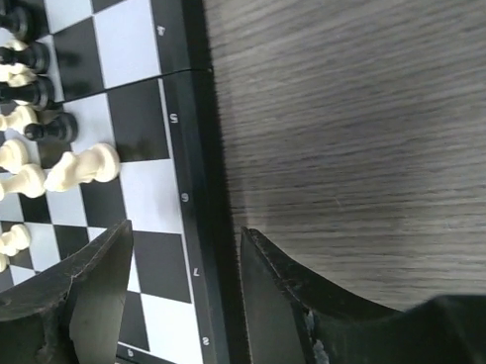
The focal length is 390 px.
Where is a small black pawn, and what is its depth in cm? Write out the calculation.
Pixel: (61, 130)
Edge pixels: (27, 126), (77, 128)
Size in the image = sqrt((77 - 27)**2 + (128 - 126)**2) = 50 px
Physical size ~ 2.2 cm
Depth = focal length * physical size / size in the image = 390 * 2.2 / 50 = 17.2 cm
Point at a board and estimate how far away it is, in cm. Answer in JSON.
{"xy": [118, 15], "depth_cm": 15.8}
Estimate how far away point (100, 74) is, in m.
0.170
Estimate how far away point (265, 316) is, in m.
0.096
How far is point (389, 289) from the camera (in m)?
0.130
